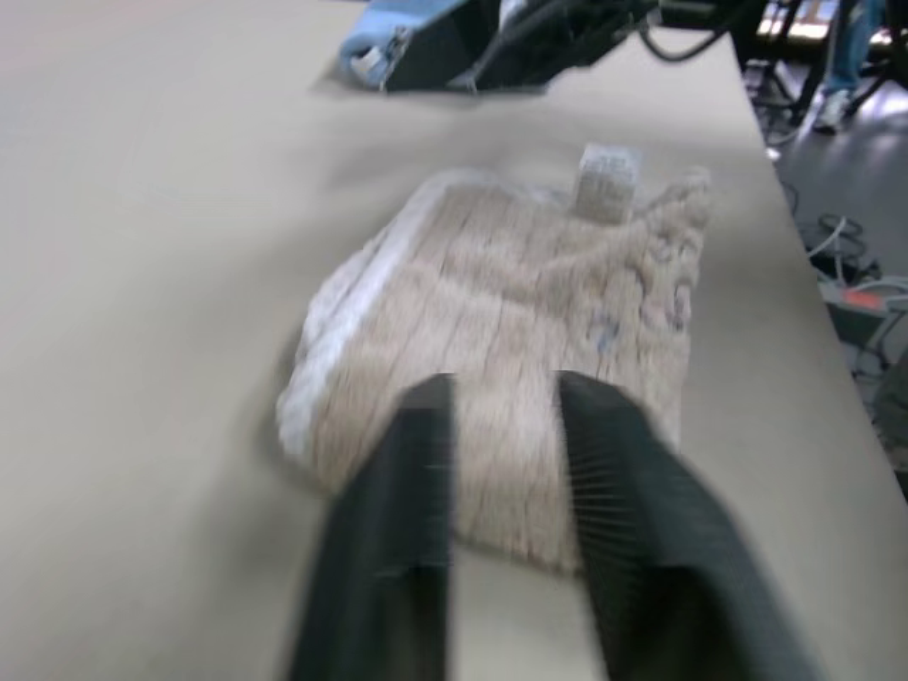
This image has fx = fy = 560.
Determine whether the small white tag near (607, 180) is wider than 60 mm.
no

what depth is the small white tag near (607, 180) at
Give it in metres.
The estimated depth of the small white tag near (607, 180) from the camera is 0.228 m.

